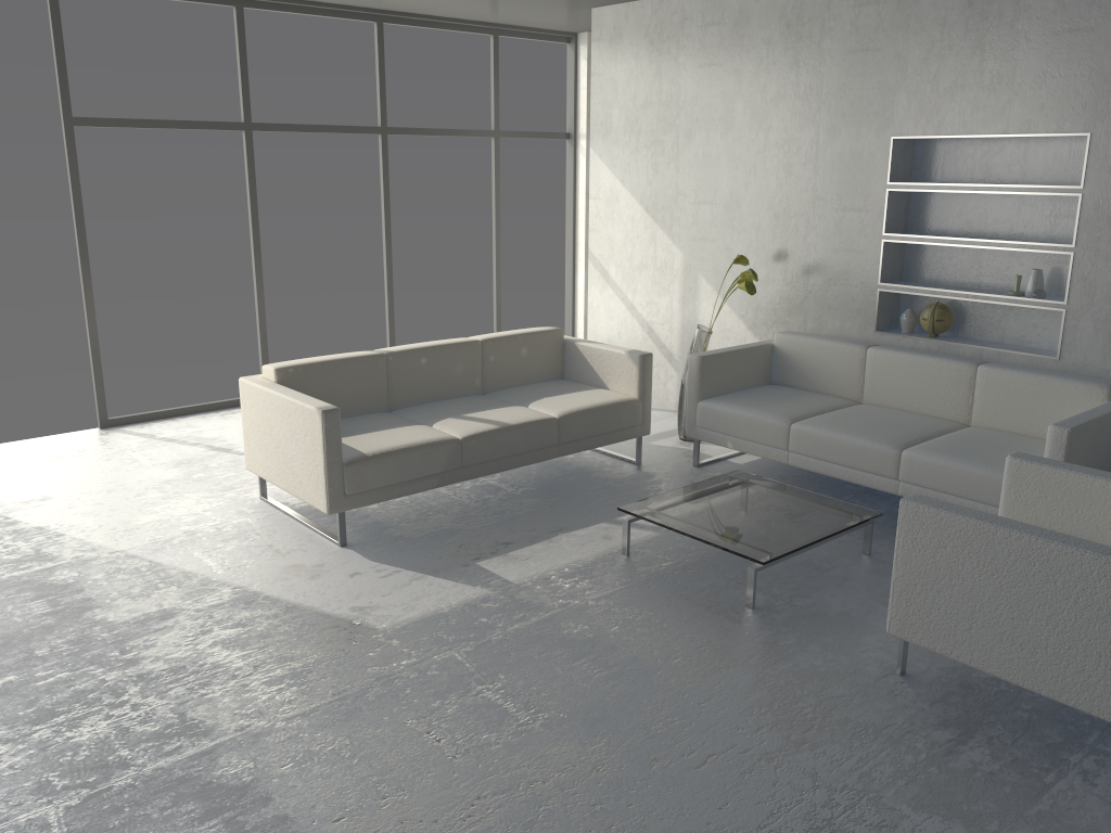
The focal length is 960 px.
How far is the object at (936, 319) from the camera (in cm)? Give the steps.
Endpoints: (922, 327), (950, 309)
Actual span: about 17.0 cm
Span in pixels = sqrt((950 - 922)^2 + (327 - 309)^2) = 33 px
Distance from the camera = focal length * actual span / span in pixels = 960 * 17.0 / 33 = 494.5 cm
